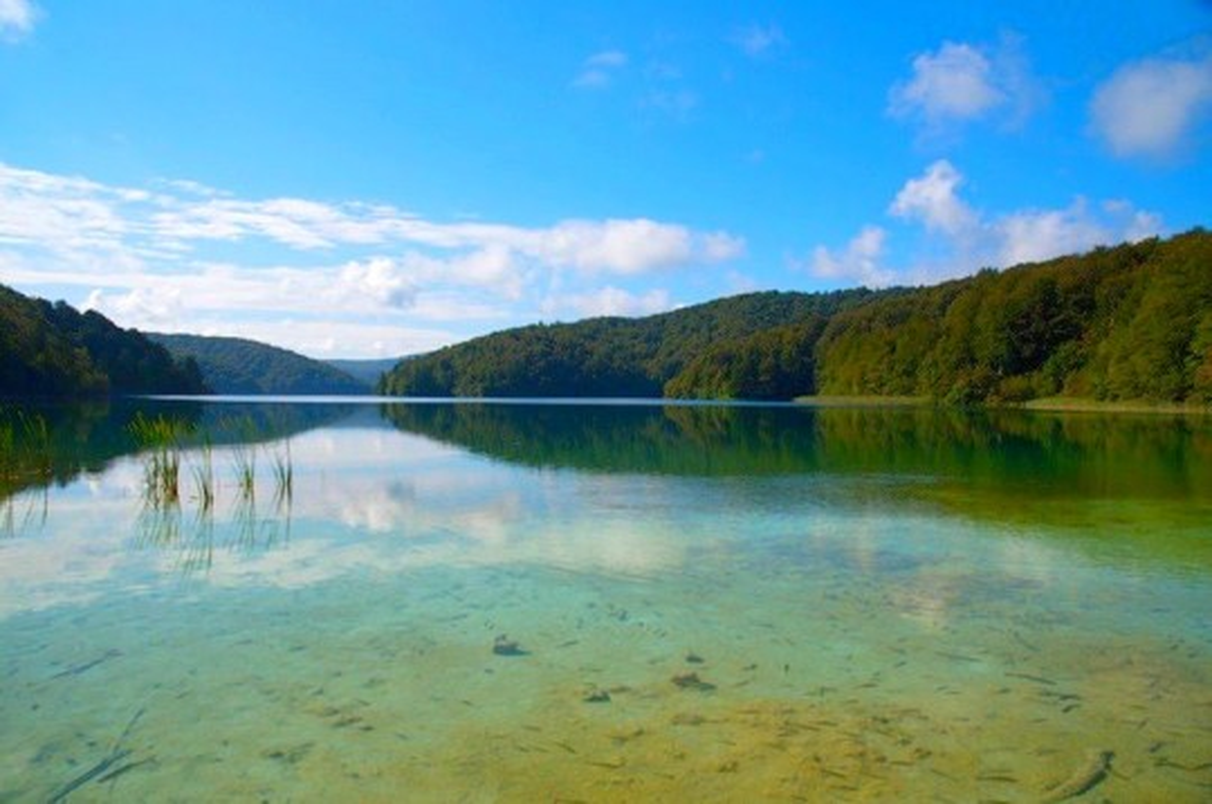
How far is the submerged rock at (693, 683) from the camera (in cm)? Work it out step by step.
Edge pixels: (670, 680), (715, 685)
Actual span ≈ 32.7 cm
Span in pixels = √((715 − 670)² + (685 − 680)²) = 45 px
Focal length ≈ 870 px
Distance = focal length × actual span / span in pixels = 870 × 32.7 / 45 = 632.2 cm
